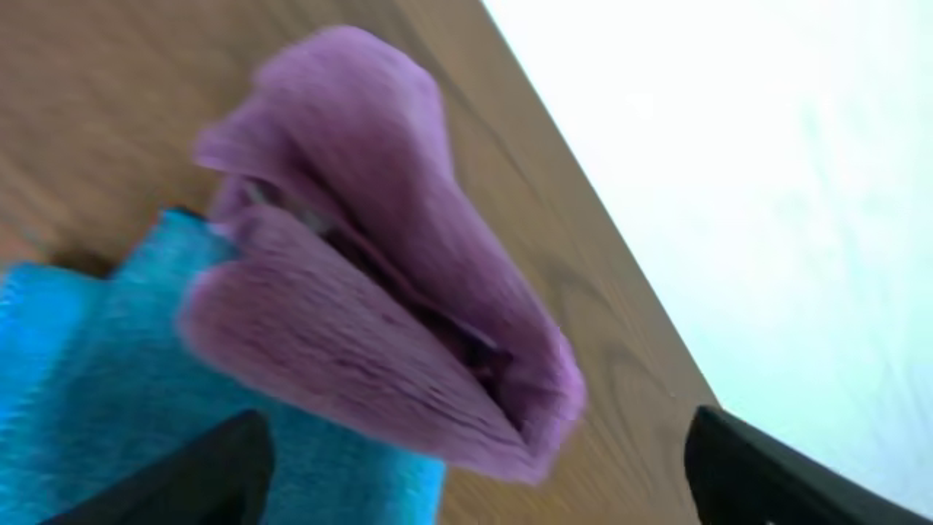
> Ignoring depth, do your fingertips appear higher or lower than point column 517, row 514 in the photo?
The fingertips are higher in the photo.
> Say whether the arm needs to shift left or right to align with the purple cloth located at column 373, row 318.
Left!
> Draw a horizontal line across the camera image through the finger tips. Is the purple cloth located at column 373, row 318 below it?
No.
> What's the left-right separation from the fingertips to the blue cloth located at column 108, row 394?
From here, 9.6 centimeters left.
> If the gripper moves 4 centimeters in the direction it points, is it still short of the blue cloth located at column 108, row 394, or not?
no
